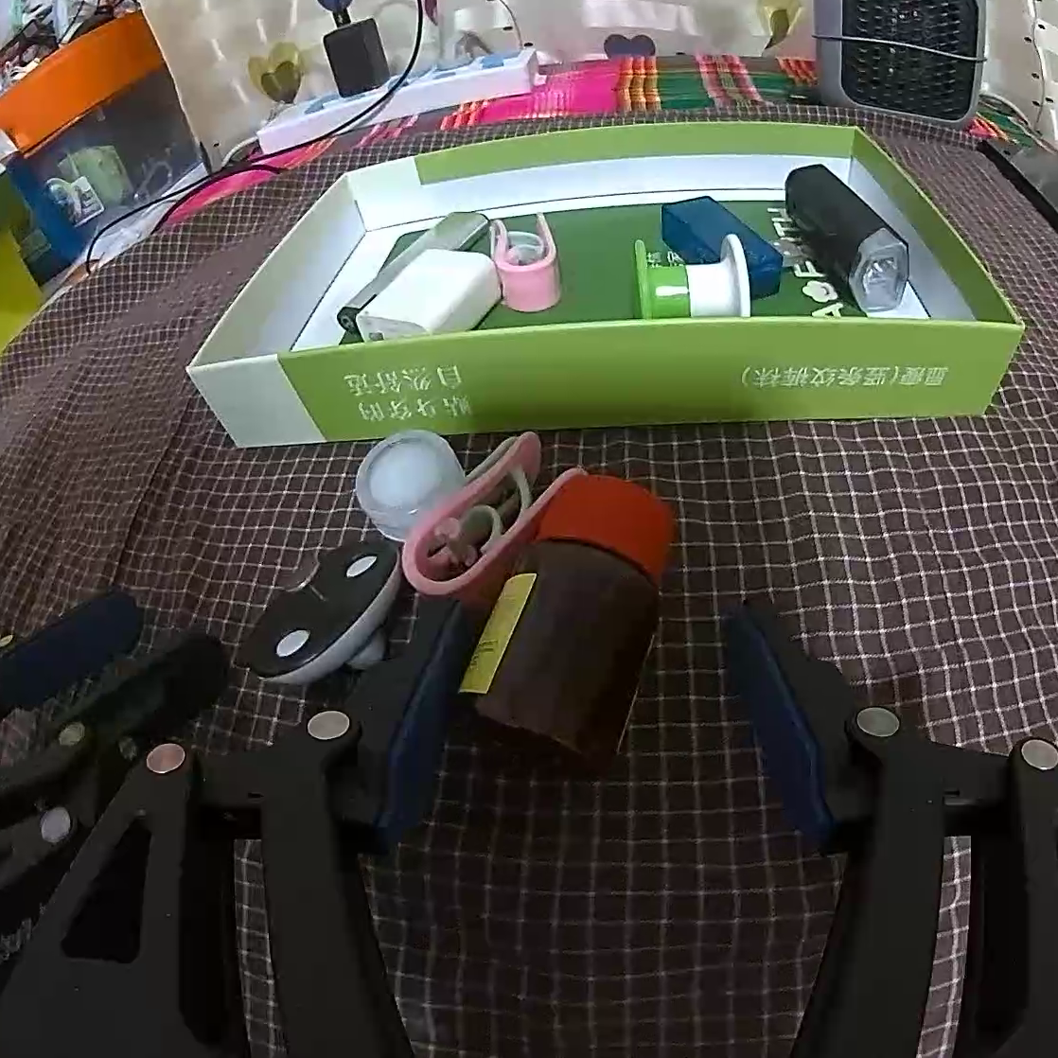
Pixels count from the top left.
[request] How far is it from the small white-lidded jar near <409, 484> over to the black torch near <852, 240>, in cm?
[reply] 15.3 centimeters
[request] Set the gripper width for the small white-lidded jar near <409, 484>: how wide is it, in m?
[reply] 0.027 meters
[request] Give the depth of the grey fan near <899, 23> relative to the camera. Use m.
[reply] 0.243 meters
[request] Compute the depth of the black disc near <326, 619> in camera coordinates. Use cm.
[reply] 11.0 centimeters
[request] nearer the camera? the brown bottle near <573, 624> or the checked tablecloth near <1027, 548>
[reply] the brown bottle
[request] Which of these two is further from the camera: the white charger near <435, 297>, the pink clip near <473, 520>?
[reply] the white charger
